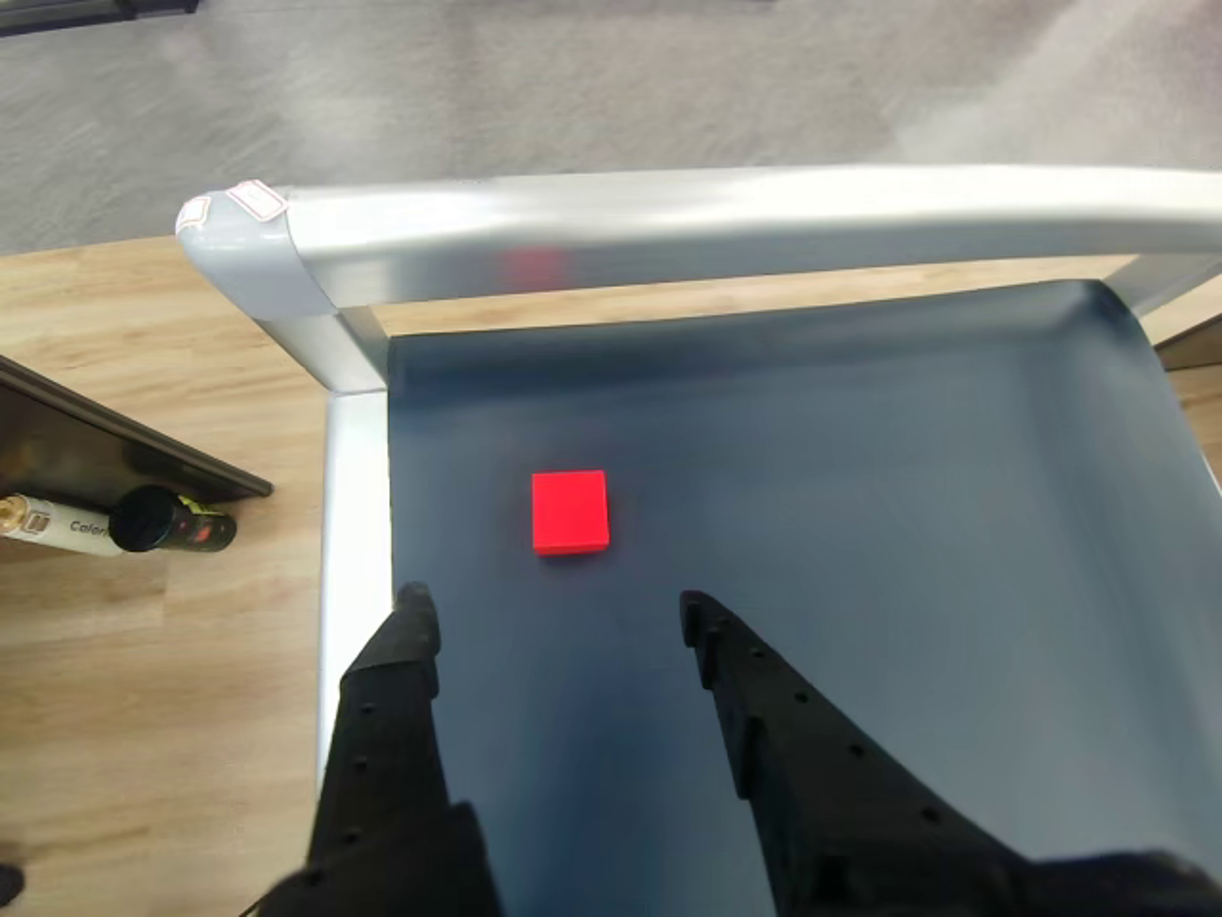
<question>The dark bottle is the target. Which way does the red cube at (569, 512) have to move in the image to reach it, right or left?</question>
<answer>left</answer>
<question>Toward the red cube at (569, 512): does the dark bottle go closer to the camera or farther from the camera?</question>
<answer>closer</answer>
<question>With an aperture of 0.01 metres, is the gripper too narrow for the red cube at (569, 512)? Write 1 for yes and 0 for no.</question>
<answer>1</answer>
